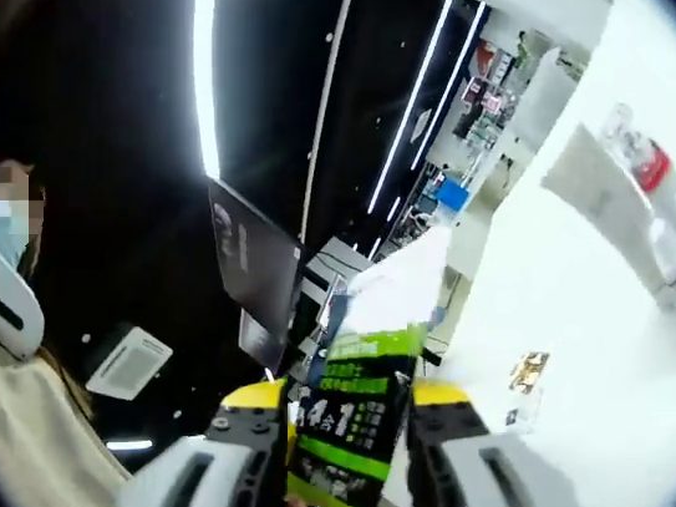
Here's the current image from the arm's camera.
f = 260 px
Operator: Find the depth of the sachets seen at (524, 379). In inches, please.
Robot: ~10.3 in.
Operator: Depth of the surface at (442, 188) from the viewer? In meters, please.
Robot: ~2.787 m.
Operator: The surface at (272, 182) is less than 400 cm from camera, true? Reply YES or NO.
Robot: YES.
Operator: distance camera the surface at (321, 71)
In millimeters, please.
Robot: ~2309 mm.
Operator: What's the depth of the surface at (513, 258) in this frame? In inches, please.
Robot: ~22.3 in.
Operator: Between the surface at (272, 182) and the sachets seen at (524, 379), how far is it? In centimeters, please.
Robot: ~305.0 cm.
